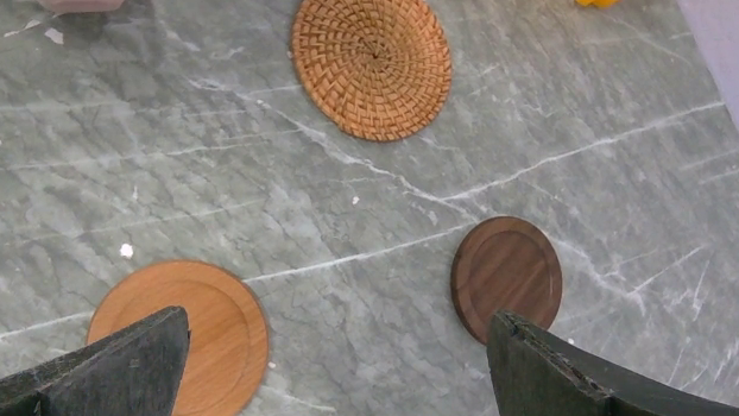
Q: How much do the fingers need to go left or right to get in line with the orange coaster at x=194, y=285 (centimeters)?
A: Left: 7.9 cm.
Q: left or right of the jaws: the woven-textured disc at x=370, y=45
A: Right.
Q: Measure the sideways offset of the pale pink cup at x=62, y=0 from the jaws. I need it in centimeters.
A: Left: 12.9 cm.
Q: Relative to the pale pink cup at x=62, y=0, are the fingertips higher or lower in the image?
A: Lower.
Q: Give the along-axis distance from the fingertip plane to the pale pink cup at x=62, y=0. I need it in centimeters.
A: 15.6 cm.
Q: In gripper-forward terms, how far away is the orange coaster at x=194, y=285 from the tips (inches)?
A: 3.1 in.
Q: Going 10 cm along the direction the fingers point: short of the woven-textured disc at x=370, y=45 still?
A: Yep.
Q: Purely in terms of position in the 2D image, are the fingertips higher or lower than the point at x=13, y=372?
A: Higher.
